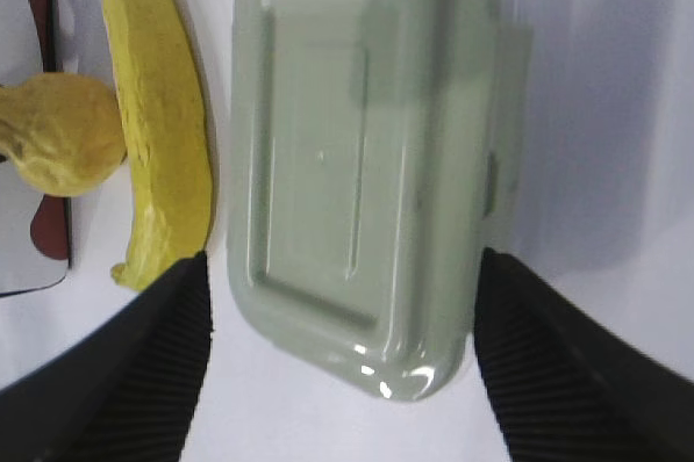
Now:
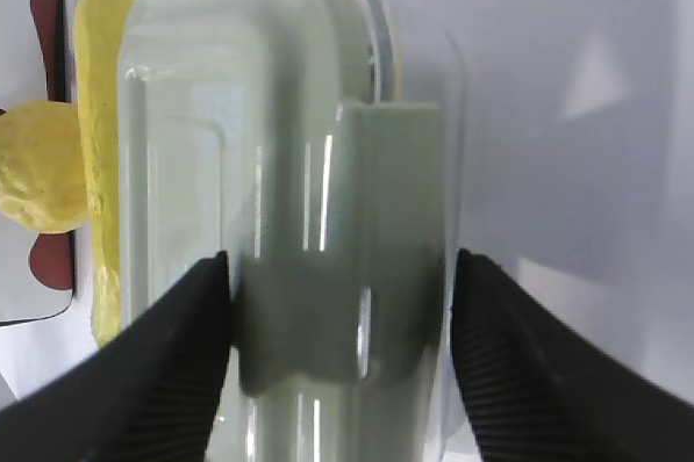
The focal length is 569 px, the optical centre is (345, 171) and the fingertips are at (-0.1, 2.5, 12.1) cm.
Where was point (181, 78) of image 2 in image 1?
[322, 10]
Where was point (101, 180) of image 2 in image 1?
[147, 130]
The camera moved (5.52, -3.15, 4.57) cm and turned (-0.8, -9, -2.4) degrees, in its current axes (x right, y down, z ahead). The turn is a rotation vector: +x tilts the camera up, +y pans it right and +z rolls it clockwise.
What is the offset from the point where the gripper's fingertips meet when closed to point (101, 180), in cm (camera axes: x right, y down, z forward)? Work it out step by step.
In image 1: (147, 130)
Lens distortion: small
Corrected for the turn = (147, 130) rotated by (0.8, 9, 2.4) degrees = (245, 118)
Parallax in x = 245 - 101 = 144 px
Pixels from centre = 245 - 345 = -100 px
Depth = (focal length × move right - pixels from centre × move ahead) / parallax = (569 × 5.52 - (-100) × 4.57) / 144 = (3140.88 - (-457)) / 144 = 3597.88 / 144 = 25.0 cm
Right of the camera = (x - centre x) × depth / focal length = (101 - 345) × 25.0 / 569 = -10.7 cm
Down from the camera = (y - centre y) × depth / focal length = (180 - 171) × 25.0 / 569 = 0.4 cm
From the fingertips = (right, down, depth) - fingertips = (-10.7, 0.4, 25.0) - (-0.1, 2.5, 12.1) = (-10.6, -2.1, 12.9) cm
Would the fingertips close on that exact spot? no
